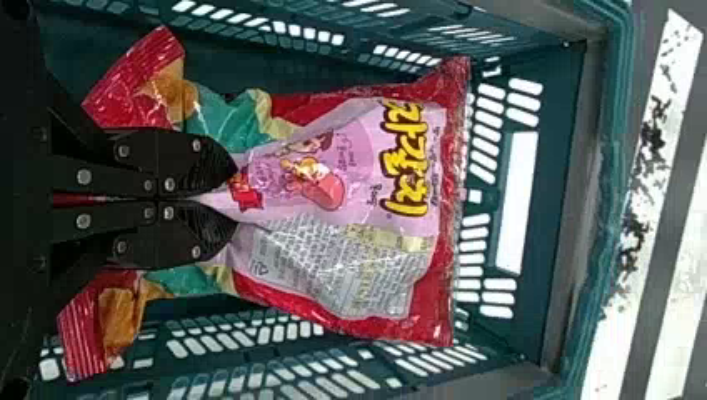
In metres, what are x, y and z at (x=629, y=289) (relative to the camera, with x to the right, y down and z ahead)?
(1.559, 0.515, 2.025)

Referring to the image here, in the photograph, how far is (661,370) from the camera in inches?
92.81

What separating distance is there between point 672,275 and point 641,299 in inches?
13.84

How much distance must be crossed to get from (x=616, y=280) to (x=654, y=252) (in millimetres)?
387

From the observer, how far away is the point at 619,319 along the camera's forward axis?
2.02 metres

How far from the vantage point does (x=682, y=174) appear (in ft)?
6.92

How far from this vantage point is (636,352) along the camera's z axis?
216.5 centimetres

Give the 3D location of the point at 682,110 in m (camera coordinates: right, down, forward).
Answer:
(1.842, -0.491, 2.007)

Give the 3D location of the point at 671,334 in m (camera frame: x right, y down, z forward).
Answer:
(2.078, 0.891, 2.347)

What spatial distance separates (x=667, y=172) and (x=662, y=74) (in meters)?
0.56

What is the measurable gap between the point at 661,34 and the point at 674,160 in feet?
2.36

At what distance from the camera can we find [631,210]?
6.283ft

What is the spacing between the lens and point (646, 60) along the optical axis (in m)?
1.78

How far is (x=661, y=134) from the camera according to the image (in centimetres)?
194.0

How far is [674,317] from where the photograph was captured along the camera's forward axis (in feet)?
7.63

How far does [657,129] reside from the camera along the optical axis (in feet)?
6.28

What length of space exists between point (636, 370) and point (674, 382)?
1.909ft
